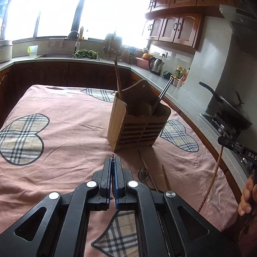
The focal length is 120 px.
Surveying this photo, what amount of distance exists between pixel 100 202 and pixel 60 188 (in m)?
0.18

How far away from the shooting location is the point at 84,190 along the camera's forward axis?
6.8 centimetres

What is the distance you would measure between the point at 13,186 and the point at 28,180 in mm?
41

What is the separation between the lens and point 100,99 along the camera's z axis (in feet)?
1.80

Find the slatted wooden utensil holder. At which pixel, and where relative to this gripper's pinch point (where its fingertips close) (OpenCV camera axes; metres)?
(136, 126), offset (0.039, -0.041, 0.171)

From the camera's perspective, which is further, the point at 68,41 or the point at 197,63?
the point at 68,41

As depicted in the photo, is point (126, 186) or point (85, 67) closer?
point (126, 186)

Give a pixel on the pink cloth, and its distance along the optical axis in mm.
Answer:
[61,138], 295 mm

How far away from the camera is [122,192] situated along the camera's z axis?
0.07 m

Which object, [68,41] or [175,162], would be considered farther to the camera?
[68,41]

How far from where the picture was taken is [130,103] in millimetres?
315

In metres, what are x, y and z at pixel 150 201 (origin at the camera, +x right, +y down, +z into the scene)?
(0.015, 0.043, 0.064)

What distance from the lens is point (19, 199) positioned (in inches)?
5.16

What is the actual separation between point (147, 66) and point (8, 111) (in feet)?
6.23

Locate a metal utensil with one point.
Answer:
(162, 92)

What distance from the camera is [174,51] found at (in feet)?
4.51

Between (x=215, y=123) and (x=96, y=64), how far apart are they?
1.27m

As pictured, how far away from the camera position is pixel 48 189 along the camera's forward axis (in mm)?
177

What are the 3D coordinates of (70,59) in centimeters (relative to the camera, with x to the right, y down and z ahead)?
(-59.6, -75.0, 105.5)

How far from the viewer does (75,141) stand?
1.004ft

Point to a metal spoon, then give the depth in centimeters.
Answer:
(143, 174), 27.8 centimeters
